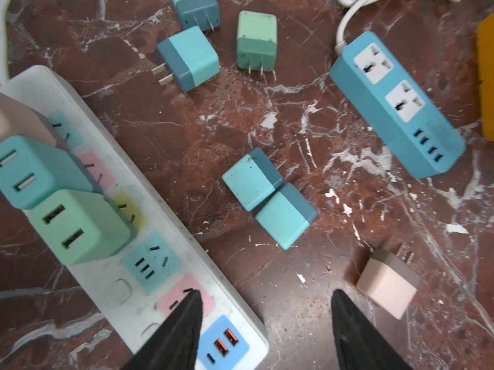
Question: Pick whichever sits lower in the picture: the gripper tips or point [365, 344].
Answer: Point [365, 344] is lower in the picture.

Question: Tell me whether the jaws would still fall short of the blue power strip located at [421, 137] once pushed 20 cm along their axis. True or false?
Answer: false

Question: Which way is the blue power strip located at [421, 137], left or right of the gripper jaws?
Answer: From what I can see, right.

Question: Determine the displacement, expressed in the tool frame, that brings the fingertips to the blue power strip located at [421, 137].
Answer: It's 16.0 cm right, 3.0 cm up and 15.0 cm forward in the gripper's frame.

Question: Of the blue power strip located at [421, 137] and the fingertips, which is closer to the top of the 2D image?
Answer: The blue power strip located at [421, 137] is closer to the top edge than the fingertips.

